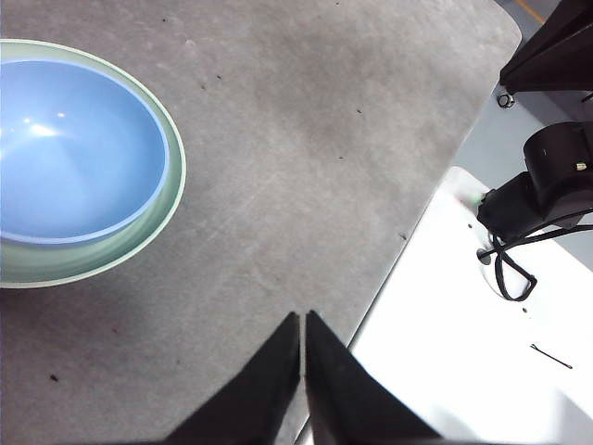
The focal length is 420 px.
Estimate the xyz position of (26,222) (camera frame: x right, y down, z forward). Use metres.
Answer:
(-0.182, 0.000, 0.278)

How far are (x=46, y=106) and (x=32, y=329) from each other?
0.511 ft

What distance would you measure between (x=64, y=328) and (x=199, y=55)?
283mm

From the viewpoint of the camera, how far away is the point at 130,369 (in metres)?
0.278

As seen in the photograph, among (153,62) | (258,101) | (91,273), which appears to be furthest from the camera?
(258,101)

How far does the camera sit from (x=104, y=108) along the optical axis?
31.3cm

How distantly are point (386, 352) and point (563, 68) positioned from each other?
0.250m

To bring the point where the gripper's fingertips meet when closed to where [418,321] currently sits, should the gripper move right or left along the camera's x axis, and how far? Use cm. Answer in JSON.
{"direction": "right", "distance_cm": 10.6}

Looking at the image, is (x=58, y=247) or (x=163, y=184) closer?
(x=58, y=247)

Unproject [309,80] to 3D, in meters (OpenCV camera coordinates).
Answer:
(0.006, -0.162, 0.478)

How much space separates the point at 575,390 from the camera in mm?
437

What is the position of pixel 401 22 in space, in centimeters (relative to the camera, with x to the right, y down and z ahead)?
(14.4, -29.3, 61.9)

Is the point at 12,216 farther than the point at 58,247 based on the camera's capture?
Yes

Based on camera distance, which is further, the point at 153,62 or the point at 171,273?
the point at 153,62

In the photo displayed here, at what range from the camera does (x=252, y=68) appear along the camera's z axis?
0.445 m

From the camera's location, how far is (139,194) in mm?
300

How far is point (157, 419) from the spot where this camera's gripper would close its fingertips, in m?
0.201

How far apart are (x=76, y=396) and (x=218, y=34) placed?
0.360 metres

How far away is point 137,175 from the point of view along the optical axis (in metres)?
0.311

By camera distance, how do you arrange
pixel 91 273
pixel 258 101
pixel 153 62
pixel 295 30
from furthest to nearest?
pixel 295 30 → pixel 258 101 → pixel 153 62 → pixel 91 273

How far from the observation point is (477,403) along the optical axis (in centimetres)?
38.0

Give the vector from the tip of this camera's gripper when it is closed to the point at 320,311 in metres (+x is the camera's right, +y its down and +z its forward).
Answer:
(0.013, 0.045, 0.232)

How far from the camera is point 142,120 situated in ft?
1.026

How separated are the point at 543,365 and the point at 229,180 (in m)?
0.368

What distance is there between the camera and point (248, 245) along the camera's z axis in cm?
35.4

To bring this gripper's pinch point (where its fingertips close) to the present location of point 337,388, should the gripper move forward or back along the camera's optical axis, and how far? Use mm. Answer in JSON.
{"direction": "back", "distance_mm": 43}
